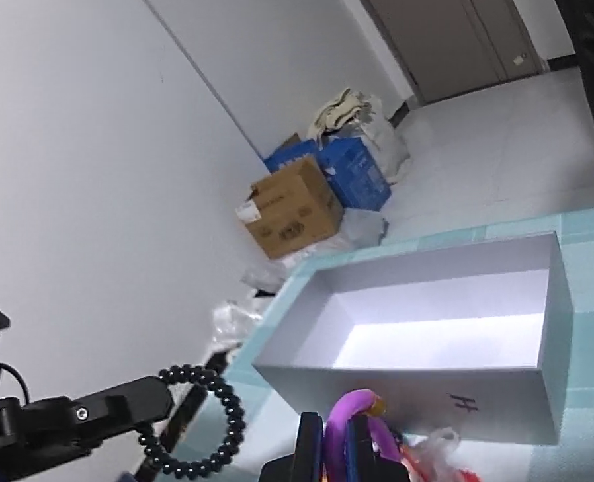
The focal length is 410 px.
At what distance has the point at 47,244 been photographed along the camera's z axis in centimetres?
94.0

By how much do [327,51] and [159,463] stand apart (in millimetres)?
2169

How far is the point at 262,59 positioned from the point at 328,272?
61.47 inches

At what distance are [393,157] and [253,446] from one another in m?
1.560

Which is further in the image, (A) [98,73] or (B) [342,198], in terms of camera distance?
(B) [342,198]

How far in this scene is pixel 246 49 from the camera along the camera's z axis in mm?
1575

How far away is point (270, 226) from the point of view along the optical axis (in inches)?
50.86

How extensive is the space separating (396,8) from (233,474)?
2.593 m

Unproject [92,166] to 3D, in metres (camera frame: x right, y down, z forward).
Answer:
(-0.586, -0.236, 1.060)

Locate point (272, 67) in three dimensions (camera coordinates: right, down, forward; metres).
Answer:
(-0.119, -0.763, 1.665)

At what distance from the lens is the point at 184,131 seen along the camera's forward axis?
130.2 centimetres

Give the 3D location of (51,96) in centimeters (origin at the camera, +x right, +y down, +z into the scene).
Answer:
(-71.1, -45.2, 98.5)

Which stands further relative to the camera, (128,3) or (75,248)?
(128,3)

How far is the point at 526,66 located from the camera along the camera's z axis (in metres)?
1.982

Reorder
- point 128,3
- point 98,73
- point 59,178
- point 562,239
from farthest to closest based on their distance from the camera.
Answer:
point 128,3 > point 98,73 > point 59,178 > point 562,239

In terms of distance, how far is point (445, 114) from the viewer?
2.118 meters

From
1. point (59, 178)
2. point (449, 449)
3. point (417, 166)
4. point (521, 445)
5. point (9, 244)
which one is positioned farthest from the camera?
point (417, 166)

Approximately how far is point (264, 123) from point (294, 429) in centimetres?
144.4

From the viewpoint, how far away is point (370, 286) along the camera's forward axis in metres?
0.297

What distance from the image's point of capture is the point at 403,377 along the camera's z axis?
0.180 metres

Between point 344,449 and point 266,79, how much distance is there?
1709 millimetres

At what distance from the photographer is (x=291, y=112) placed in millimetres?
1704
